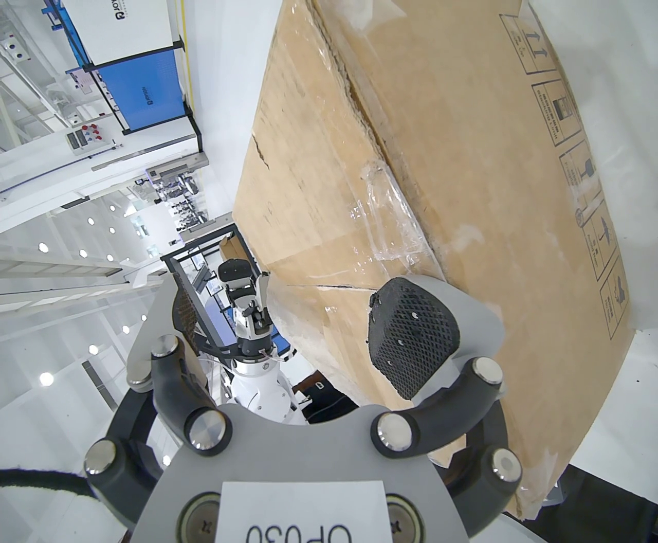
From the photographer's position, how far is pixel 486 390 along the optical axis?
0.066m

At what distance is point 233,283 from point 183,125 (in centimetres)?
440.3

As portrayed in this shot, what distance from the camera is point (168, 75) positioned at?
3054mm

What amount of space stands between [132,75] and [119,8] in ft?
2.751

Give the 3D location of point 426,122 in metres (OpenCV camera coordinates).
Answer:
(0.038, -0.046, 0.080)

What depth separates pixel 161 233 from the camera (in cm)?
483.6

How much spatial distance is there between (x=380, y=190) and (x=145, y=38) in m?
3.837

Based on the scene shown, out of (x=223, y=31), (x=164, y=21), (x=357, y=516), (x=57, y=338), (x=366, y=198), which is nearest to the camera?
(x=357, y=516)

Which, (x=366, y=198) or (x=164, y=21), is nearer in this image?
(x=366, y=198)

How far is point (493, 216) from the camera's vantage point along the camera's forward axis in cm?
9.1

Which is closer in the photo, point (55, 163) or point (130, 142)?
point (55, 163)

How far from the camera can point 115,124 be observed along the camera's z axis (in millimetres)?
3271

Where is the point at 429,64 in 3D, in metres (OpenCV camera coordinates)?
(0.040, -0.067, 0.079)

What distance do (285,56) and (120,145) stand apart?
4.424m

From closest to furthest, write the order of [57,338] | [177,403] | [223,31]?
[177,403]
[223,31]
[57,338]

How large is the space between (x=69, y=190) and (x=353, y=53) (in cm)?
432.8

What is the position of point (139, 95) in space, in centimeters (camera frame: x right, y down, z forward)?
(-232.5, -215.3, 310.7)

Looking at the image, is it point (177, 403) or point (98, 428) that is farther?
point (98, 428)

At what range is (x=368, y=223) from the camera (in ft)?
0.333

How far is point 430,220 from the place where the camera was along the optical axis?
0.268 ft

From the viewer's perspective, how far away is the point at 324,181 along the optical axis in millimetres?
113

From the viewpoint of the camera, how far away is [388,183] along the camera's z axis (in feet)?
0.268

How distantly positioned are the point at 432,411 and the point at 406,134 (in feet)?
0.270
